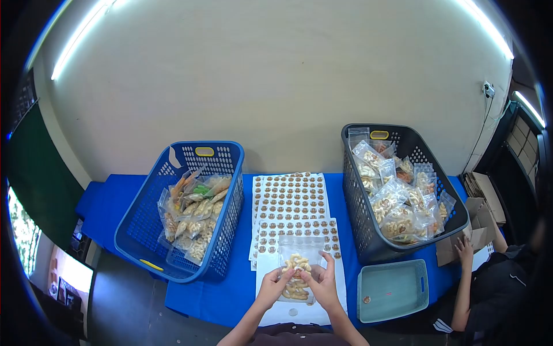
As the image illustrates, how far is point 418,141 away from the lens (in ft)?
2.099

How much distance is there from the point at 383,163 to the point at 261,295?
2.002ft

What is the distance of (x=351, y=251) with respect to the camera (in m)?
0.663

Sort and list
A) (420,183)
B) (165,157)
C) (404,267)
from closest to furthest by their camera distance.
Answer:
1. (404,267)
2. (420,183)
3. (165,157)

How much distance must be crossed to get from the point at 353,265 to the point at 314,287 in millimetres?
400

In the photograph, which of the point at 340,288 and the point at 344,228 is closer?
the point at 340,288

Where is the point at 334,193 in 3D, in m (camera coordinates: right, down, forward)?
(0.278, 0.093, 0.872)

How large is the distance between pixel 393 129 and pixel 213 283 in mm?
1062

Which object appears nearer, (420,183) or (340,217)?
(420,183)

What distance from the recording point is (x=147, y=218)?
0.576 metres

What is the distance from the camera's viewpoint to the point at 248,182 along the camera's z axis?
97.2 cm

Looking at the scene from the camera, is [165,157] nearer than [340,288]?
No

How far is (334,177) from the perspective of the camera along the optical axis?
37.19 inches

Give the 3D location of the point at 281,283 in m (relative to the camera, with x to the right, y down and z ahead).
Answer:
(0.003, 0.238, 0.338)

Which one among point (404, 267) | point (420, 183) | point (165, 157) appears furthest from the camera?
point (165, 157)

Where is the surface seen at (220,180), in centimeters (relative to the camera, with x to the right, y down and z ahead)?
(-27.0, 2.3, 77.5)

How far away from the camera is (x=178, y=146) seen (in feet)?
2.432

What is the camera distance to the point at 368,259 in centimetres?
55.5

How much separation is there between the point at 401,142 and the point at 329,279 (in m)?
0.768

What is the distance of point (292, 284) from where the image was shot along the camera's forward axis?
1.134 feet

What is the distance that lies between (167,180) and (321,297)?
0.797 metres

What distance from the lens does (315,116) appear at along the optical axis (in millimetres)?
805

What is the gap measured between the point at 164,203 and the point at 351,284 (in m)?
0.871
